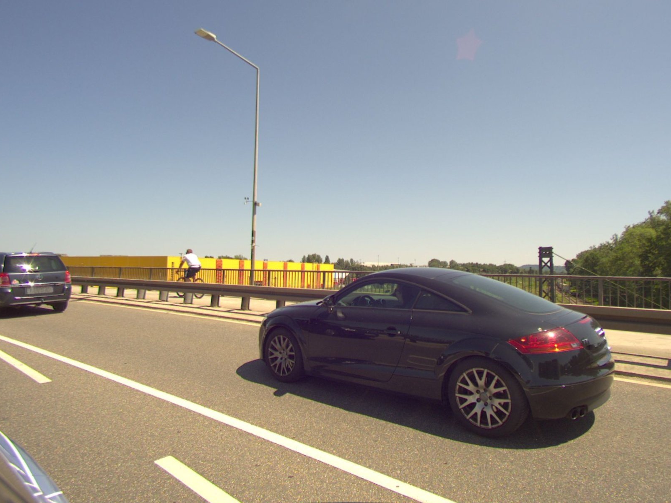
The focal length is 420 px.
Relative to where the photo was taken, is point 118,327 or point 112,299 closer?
point 118,327

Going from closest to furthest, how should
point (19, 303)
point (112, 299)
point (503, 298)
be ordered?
point (503, 298) < point (19, 303) < point (112, 299)

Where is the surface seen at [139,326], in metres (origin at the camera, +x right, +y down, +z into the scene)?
(-4.25, 1.59, 9.28)

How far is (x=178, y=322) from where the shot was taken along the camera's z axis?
32.7ft

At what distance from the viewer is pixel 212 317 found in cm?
1047

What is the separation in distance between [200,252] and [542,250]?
1117cm

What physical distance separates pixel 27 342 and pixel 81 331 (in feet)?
4.01

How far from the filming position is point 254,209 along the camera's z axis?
1557 centimetres

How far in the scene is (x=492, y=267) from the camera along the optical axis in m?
4.17

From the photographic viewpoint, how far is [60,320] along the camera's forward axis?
10419 mm

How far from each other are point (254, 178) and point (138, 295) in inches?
255

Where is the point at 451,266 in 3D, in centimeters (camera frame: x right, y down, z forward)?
(121, 16, 434)

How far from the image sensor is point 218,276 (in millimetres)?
16159

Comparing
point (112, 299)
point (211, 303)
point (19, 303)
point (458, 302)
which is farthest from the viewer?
point (112, 299)

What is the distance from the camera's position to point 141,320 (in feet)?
33.9

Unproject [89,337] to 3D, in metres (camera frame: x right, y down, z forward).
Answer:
(-4.61, 1.57, 8.07)

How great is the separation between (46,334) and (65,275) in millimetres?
2708

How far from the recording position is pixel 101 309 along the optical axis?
1268cm

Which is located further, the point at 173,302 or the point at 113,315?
the point at 173,302

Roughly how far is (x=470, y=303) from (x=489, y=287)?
0.37 meters

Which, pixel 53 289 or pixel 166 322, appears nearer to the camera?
pixel 166 322

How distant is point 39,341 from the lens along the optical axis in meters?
7.77

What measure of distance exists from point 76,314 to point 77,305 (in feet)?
0.80
